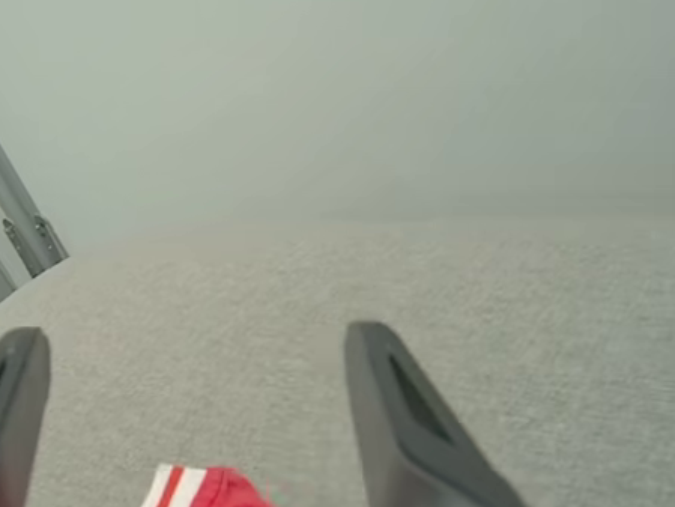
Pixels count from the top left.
Operator: Give the depth of the spot at pixel (563, 88) relative to the camera. (in metres) Digits only.
Robot: 0.657
Operator: How far is the spot at pixel (146, 282) away from the spot at pixel (563, 88)? (in metres) Digits only.
Robot: 0.384
Operator: Is the spot at pixel (281, 130) farther from the camera than the spot at pixel (218, 455), or is it the other way around?
Robot: spot at pixel (281, 130)
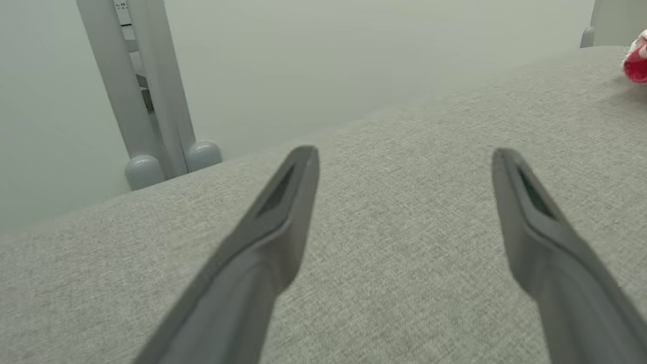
Operator: Give the depth of the spot at pixel (408, 175) relative to the camera. (in metres) Digits only.
Robot: 0.252
Operator: How far is the spot at pixel (408, 175) away from the spot at pixel (130, 210)? (in metres) Digits only.
Robot: 0.157
Operator: Is the spot at pixel (259, 165) farther from the camera than the spot at pixel (114, 224), or is it the other way around?
Robot: spot at pixel (259, 165)
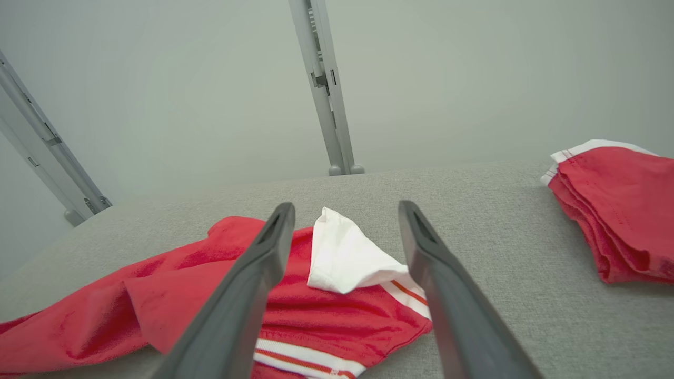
Operator: Give the depth of the spot at pixel (151, 185) relative to the camera. (in metres) Digits only.
Robot: 0.972
Operator: How far is the spot at pixel (339, 121) away from the spot at pixel (487, 24)? (in metres) Digits only.
Robot: 0.381
Operator: Is the spot at pixel (339, 121) farther from the camera than the spot at pixel (356, 320), or is it the other way around?
Robot: spot at pixel (339, 121)
